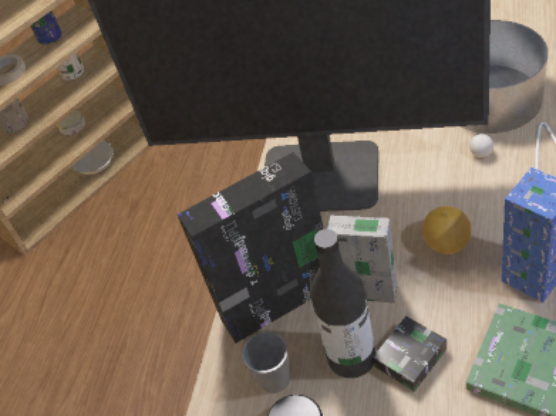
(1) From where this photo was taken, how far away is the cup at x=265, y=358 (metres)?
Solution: The cup at x=265, y=358 is at a depth of 1.25 m.
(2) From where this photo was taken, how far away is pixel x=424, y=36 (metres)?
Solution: Pixel x=424, y=36 is at a depth of 1.23 m.
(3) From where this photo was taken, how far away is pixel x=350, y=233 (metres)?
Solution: Pixel x=350, y=233 is at a depth of 1.19 m.
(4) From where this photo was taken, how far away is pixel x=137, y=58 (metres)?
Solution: Pixel x=137, y=58 is at a depth of 1.32 m.
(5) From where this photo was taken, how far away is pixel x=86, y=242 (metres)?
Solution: Pixel x=86, y=242 is at a depth of 2.42 m.
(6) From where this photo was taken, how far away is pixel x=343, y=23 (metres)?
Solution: Pixel x=343, y=23 is at a depth of 1.23 m.
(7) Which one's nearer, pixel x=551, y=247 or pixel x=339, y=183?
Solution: The nearer to the camera, of pixel x=551, y=247 and pixel x=339, y=183, is pixel x=551, y=247.
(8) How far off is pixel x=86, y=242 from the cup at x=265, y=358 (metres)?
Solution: The straight-line distance between the cup at x=265, y=358 and pixel x=86, y=242 is 1.30 m.
